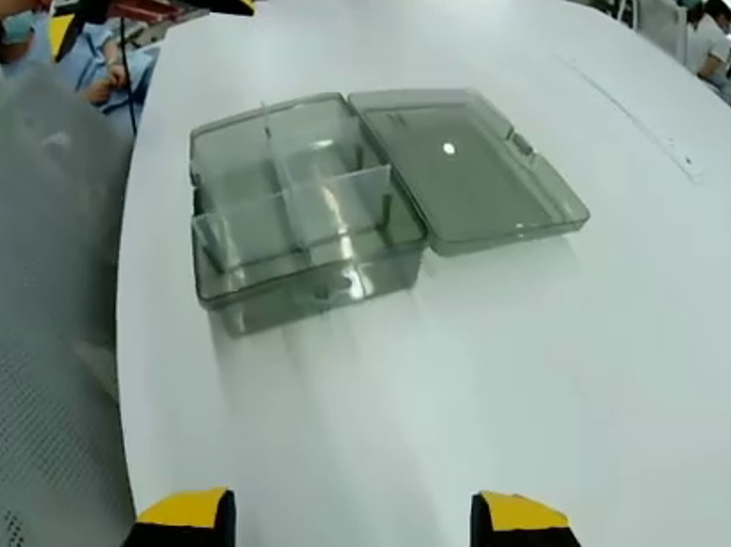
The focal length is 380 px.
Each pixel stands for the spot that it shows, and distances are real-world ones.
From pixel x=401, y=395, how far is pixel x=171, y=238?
192 mm

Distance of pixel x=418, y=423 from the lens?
173 mm

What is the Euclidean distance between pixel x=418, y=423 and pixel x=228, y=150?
234 mm

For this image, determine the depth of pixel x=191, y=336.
202 mm

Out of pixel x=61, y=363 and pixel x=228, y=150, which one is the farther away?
pixel x=228, y=150

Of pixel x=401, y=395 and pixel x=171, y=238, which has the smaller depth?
pixel x=401, y=395

